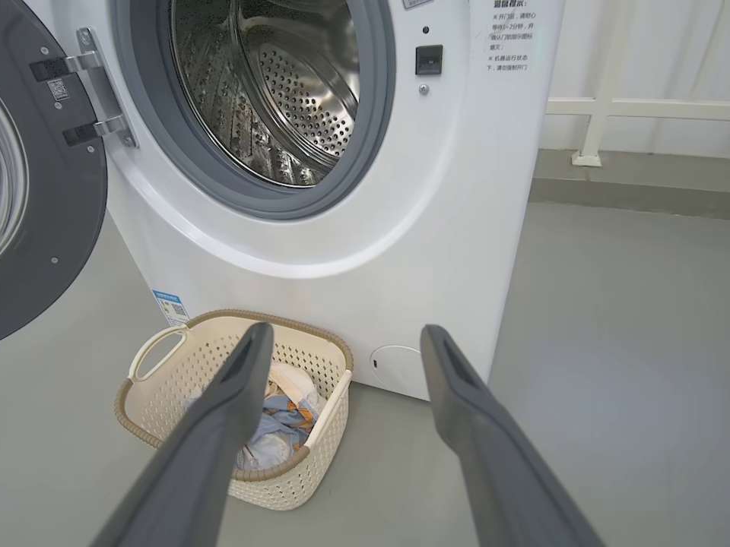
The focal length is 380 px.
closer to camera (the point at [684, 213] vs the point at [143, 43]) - The point at [143, 43].
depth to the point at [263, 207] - 44.8 cm.
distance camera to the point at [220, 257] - 50.5 cm.
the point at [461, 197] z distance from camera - 33.8 cm.
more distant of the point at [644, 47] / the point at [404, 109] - The point at [644, 47].
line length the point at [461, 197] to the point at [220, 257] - 33.3 cm.
